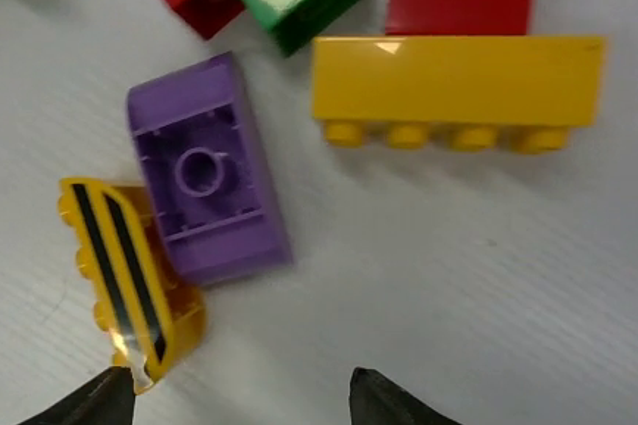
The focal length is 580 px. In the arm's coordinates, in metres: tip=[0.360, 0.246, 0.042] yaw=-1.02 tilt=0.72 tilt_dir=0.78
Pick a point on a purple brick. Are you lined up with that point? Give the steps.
Purple brick: at (208, 191)
Where the gripper would land if it went straight down: (263, 347)
Offset right in the picture ≈ -0.010 m
Offset up in the picture ≈ 0.048 m
Picture right, in the arm's axes = (cos(yaw), sin(yaw)) = (cos(-1.02), sin(-1.02)) = (0.523, -0.852)
Picture up, in the arm's axes = (-sin(yaw), cos(yaw)) = (0.852, 0.523)
Move = offset right × picture right + offset up × picture up = -0.010 × (0.523, -0.852) + 0.048 × (0.852, 0.523) = (0.036, 0.034) m
New position = tip + move = (0.360, 0.246) + (0.036, 0.034) = (0.396, 0.280) m
Length of the move = √(0.036² + 0.034²) = 0.050 m
Lined up (within 0.02 m)? 0.050 ≥ 0.02, so no
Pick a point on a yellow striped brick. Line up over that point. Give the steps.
Yellow striped brick: at (131, 280)
Where the gripper would land if it went straight down: (263, 347)
Offset right in the picture ≈ -0.031 m
Offset up in the picture ≈ 0.025 m
Picture right, in the arm's axes = (cos(yaw), sin(yaw)) = (cos(-1.02), sin(-1.02)) = (0.523, -0.852)
Picture up, in the arm's axes = (-sin(yaw), cos(yaw)) = (0.852, 0.523)
Move = offset right × picture right + offset up × picture up = -0.031 × (0.523, -0.852) + 0.025 × (0.852, 0.523) = (0.005, 0.039) m
New position = tip + move = (0.360, 0.246) + (0.005, 0.039) = (0.365, 0.285) m
Length of the move = √(0.005² + 0.039²) = 0.039 m
Lined up already (within 0.02 m)? 0.039 ≥ 0.02, so no
